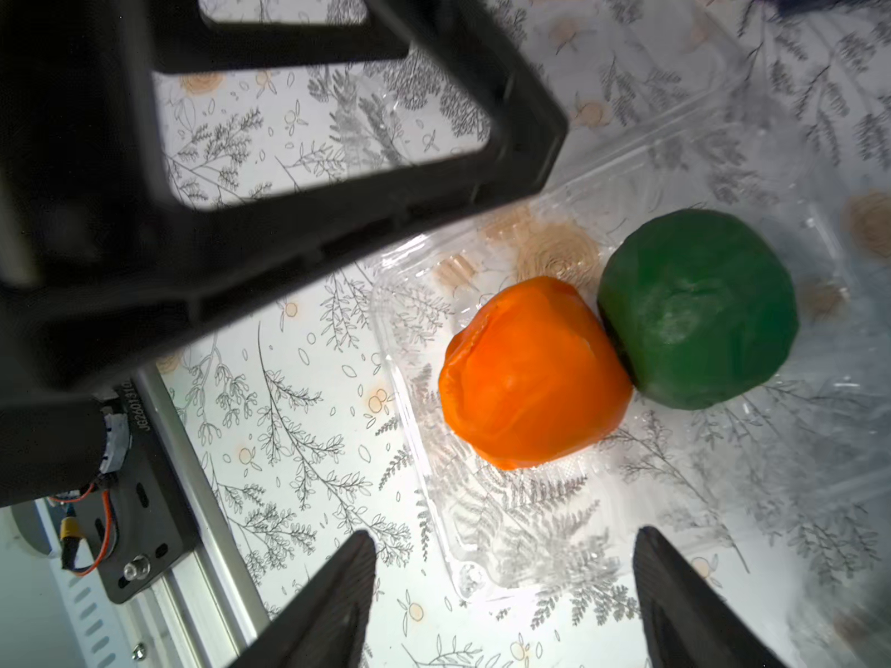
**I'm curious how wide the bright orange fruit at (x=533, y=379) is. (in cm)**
6.4

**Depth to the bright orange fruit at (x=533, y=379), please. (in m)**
0.125

